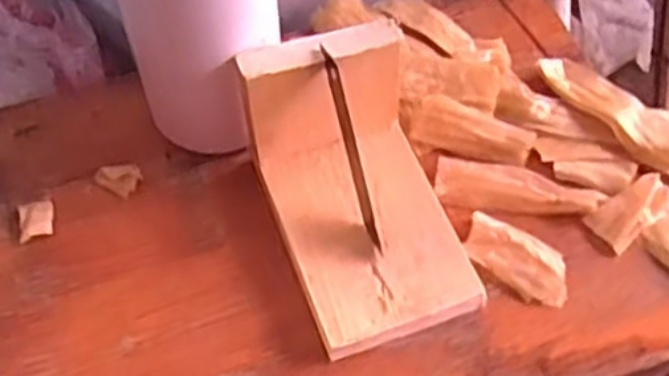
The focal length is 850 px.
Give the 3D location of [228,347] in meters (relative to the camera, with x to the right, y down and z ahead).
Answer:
(-0.049, 0.073, 0.397)

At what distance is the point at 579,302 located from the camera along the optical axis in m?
0.405

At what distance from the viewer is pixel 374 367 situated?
15.29 inches

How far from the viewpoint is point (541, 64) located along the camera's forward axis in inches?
18.29

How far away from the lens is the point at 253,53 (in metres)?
0.382

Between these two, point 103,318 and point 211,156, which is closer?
point 103,318

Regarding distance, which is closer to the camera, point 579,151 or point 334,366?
point 334,366

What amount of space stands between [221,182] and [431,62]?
0.129m

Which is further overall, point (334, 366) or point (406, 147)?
point (406, 147)

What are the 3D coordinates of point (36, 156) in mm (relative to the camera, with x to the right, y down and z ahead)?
(-159, -17, 449)

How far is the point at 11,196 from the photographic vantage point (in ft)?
1.437

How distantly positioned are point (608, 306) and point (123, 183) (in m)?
0.243

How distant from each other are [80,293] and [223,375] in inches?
3.22

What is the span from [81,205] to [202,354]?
0.337 ft

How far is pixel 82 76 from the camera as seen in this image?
1.943 ft

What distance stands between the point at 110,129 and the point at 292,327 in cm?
14.9

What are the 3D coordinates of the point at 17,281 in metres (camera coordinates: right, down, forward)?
(-0.153, 0.045, 0.410)

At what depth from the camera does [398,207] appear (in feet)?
1.361

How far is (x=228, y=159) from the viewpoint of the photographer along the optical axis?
445 mm

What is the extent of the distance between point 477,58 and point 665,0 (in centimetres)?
37.1

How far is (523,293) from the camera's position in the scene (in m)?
0.403
